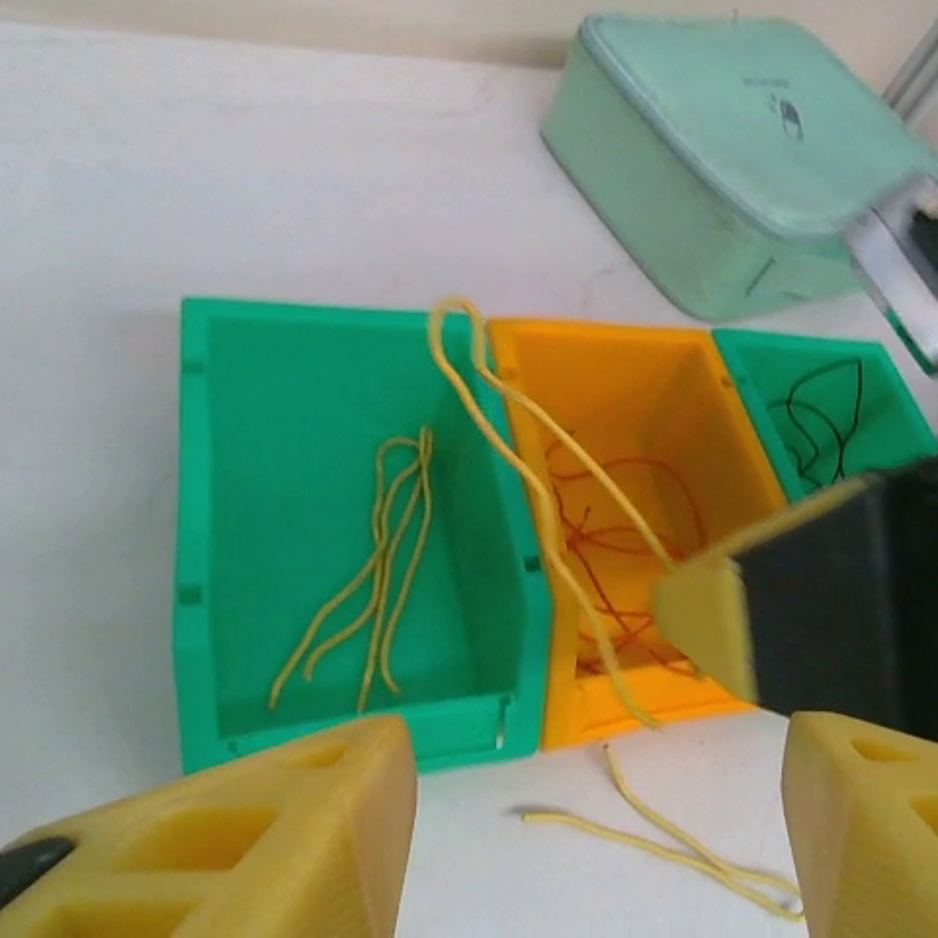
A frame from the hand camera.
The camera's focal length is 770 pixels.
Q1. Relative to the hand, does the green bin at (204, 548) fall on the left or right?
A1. left

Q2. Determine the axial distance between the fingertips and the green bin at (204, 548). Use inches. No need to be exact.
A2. 5

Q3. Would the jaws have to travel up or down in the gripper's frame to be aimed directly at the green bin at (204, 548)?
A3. down

